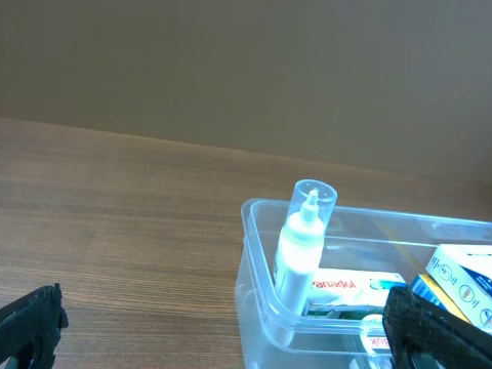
So is the container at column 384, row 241 left of the fingers, or right of them? Right
remaining gripper advance to the container? I need it in mm. 210 millimetres
